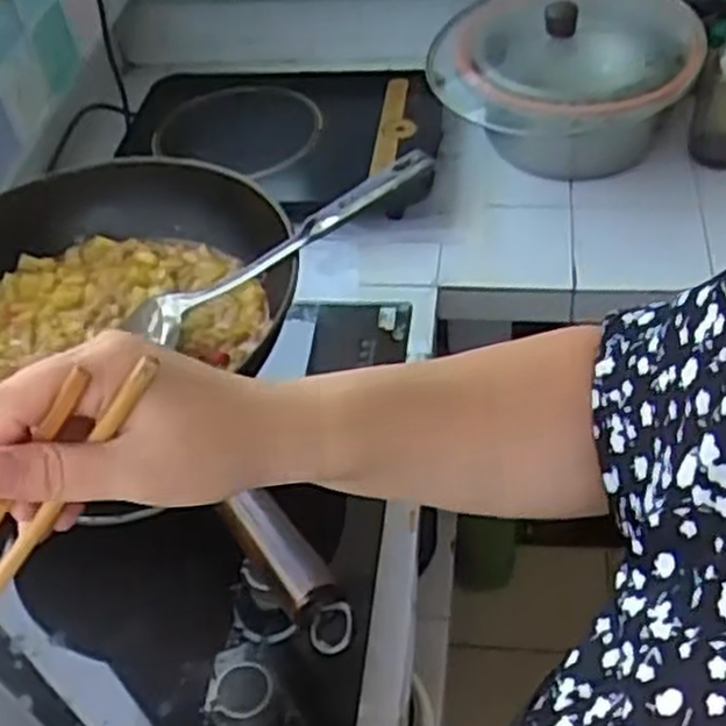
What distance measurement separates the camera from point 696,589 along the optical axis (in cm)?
30.1

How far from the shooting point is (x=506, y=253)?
1.05 meters

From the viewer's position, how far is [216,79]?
130.4cm

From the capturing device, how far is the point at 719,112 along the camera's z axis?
1070 mm

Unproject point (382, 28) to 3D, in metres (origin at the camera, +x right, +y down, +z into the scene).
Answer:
(0.028, -0.482, 1.321)

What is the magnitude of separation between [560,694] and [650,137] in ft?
3.02

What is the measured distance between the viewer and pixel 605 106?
100.7 centimetres

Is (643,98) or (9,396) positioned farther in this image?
(643,98)

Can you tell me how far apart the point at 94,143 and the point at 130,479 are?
100.7 cm

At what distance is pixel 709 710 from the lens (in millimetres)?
273

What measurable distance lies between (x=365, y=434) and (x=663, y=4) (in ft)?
3.07

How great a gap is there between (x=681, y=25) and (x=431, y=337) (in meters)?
0.49

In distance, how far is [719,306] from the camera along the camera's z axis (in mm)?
329

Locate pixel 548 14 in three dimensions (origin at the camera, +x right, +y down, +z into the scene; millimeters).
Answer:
(214, -401, 1046)

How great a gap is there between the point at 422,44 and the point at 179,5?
0.35 meters

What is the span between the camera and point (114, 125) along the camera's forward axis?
1.28m

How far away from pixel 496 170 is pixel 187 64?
0.54m

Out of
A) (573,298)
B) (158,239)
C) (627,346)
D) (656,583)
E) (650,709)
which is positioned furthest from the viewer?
(573,298)

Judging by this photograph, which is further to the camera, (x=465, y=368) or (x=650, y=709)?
(x=465, y=368)

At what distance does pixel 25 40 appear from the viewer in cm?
104.2

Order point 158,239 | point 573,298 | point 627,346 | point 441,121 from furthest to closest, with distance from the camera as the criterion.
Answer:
point 441,121 → point 573,298 → point 158,239 → point 627,346

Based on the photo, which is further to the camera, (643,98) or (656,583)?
(643,98)

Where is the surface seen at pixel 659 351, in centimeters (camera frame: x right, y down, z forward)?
(12.1, -0.5, 36.6)
